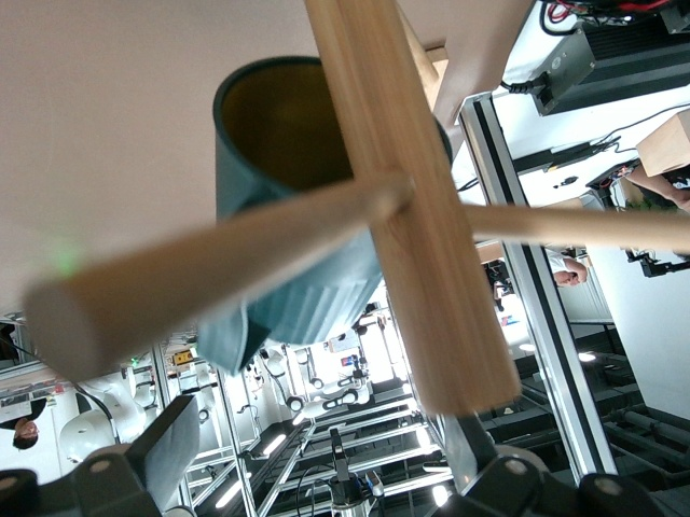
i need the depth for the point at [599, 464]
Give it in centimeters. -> 49.3 cm
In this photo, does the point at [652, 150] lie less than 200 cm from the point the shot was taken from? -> yes
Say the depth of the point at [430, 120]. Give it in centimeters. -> 11.3 cm
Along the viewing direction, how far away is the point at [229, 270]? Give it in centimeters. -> 7.6 cm
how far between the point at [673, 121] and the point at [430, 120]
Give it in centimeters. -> 113.1 cm
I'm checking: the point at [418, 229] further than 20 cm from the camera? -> no
